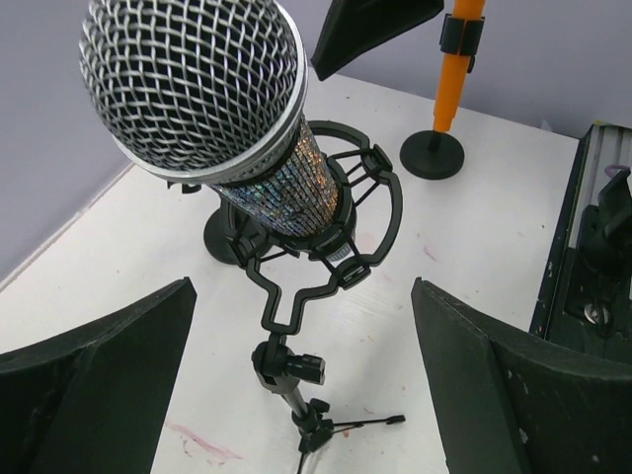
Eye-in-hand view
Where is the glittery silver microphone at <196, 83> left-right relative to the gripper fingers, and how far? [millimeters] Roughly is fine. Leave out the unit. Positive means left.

19

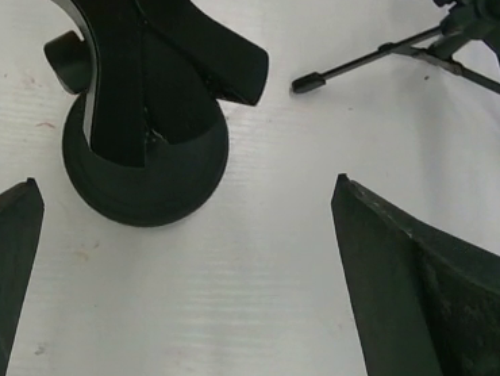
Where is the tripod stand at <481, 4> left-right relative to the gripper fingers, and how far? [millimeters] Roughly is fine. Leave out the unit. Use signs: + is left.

-165

